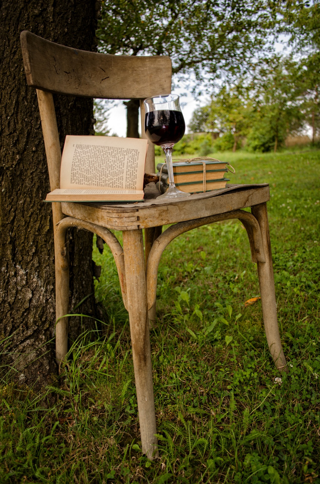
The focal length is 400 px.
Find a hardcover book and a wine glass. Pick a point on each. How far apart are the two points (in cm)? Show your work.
Hardcover book: at (101, 169), depth ≈ 69.3 cm
Wine glass: at (166, 131), depth ≈ 72.7 cm
Difference in the image plane ≈ 13.3 cm
Depth difference = 72.7 − 69.3 = 3.4 cm
Distance = √(difference in the image plane² + depth difference²) = √(13.3² + 3.4²) = 13.7 cm
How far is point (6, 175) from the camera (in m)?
0.866
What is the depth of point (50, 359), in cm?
89.0
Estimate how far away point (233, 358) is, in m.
0.912
